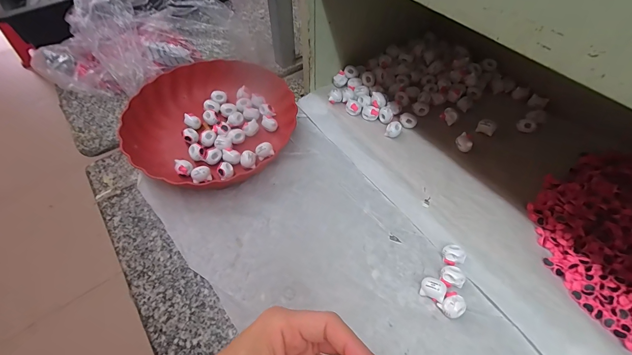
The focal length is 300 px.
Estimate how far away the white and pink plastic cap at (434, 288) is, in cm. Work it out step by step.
Opposite edges: (420, 283), (446, 293)
Actual size: about 3.0 cm
Size in pixels = sqrt((446 - 420)^2 + (293 - 283)^2) = 28 px
Depth = focal length * actual size / size in pixels = 300 * 3.0 / 28 = 32.1 cm
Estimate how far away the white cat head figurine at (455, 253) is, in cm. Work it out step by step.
Opposite edges: (441, 254), (465, 254)
Actual size: about 2.9 cm
Size in pixels = 465 - 441 = 24 px
Depth = focal length * actual size / size in pixels = 300 * 2.9 / 24 = 36.2 cm
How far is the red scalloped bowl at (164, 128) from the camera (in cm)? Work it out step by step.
Opposite edges: (120, 124), (296, 124)
Actual size: about 26.9 cm
Size in pixels = 296 - 120 = 176 px
Depth = focal length * actual size / size in pixels = 300 * 26.9 / 176 = 45.9 cm
